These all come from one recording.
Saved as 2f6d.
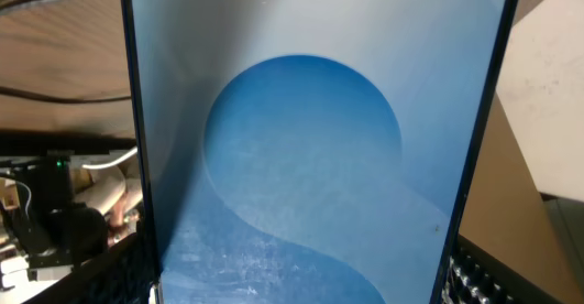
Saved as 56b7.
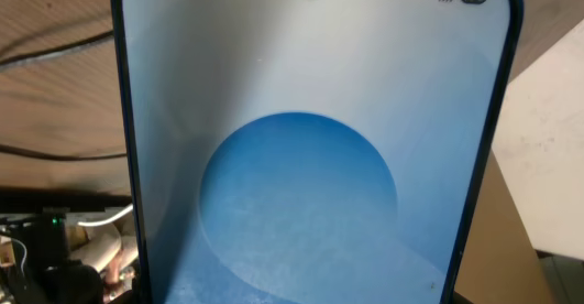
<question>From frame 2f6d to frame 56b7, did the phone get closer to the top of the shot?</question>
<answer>no</answer>
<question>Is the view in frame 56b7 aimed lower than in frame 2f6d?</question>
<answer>no</answer>
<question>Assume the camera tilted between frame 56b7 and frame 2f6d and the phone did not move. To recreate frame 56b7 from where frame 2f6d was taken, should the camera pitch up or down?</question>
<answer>up</answer>
